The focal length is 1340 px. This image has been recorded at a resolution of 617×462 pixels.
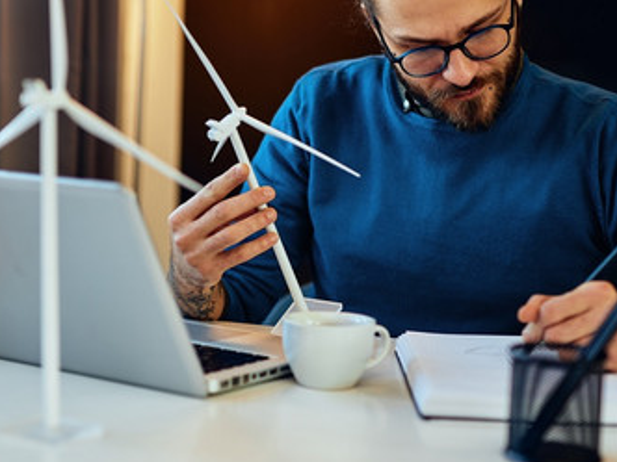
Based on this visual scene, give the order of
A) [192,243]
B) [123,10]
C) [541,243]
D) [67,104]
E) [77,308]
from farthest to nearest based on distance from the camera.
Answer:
[123,10]
[541,243]
[192,243]
[77,308]
[67,104]

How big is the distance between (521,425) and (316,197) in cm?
88

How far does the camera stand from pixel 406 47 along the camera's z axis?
1.75 meters

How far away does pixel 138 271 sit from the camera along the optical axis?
3.79 feet

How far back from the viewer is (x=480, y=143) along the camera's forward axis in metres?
1.86

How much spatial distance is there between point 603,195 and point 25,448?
99 cm

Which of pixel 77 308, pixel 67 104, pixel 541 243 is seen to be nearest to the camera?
pixel 67 104

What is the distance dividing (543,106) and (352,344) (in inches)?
26.9

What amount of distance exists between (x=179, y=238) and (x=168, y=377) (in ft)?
1.07

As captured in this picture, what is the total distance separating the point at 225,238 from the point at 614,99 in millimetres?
662

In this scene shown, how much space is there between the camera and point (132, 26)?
3004 millimetres

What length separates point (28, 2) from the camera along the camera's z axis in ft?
8.19

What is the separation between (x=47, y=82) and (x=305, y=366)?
55.9 inches

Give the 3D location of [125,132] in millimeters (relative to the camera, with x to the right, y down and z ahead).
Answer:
(-405, -218, 2954)

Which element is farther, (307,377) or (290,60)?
(290,60)

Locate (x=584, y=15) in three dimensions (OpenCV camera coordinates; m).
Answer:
(0.59, -0.47, 2.94)

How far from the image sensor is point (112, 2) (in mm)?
2750

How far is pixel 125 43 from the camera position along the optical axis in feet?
9.71

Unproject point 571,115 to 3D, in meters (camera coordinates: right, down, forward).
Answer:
(0.35, -0.16, 1.84)

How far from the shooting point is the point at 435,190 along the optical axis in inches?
73.5

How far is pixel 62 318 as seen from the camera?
1.27m

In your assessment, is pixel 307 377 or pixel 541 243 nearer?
pixel 307 377
